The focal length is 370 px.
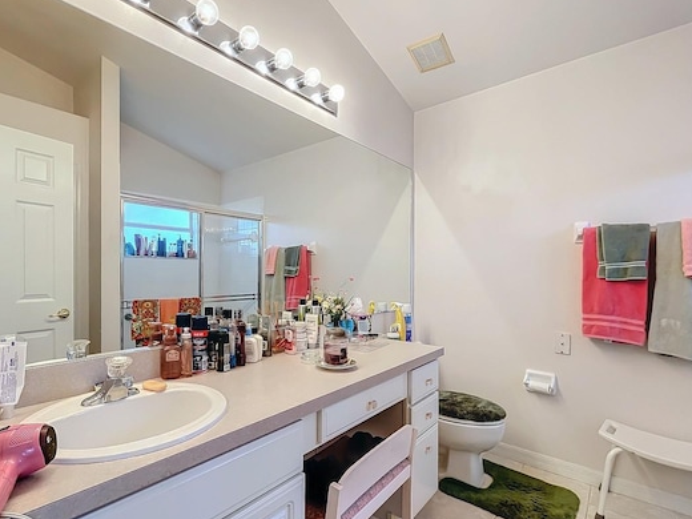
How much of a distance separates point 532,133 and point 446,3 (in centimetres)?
88

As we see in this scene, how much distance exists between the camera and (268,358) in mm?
1576

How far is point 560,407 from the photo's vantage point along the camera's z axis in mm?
2189

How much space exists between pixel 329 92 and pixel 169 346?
1457 mm

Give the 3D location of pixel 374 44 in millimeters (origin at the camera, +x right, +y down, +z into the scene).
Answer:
(153, -1230, 2204)

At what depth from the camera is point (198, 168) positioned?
142cm

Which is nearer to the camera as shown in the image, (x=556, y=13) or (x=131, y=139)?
(x=131, y=139)

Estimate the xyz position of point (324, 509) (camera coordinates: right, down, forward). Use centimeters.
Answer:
(-8, 82, 120)

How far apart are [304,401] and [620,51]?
92.3 inches

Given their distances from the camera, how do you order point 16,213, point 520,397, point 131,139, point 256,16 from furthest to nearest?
point 520,397
point 256,16
point 131,139
point 16,213

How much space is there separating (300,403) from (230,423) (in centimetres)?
22

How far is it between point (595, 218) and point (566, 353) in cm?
75

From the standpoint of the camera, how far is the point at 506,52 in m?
2.16

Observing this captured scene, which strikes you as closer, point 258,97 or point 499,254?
point 258,97

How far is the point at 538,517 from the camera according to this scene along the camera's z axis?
70.7 inches

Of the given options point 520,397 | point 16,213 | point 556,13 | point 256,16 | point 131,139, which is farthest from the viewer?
point 520,397

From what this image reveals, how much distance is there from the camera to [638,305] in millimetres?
1914

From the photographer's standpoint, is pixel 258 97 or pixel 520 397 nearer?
pixel 258 97

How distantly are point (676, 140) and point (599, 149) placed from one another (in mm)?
296

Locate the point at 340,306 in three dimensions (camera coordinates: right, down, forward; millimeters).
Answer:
(-40, 257, 2002)

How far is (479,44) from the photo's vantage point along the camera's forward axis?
213cm

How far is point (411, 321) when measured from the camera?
8.47 ft

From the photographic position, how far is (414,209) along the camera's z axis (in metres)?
2.71
